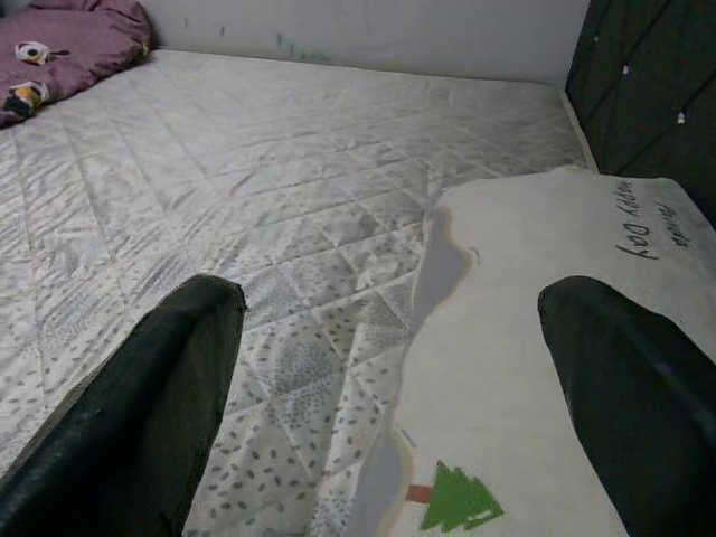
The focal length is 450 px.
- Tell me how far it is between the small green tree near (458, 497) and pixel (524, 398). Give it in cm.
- Approx. 7.5 centimeters
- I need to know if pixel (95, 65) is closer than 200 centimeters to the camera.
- Yes
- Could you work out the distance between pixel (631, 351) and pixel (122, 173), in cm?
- Approx. 89.9 centimeters
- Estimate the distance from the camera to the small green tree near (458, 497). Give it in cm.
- Approx. 27.1 centimeters
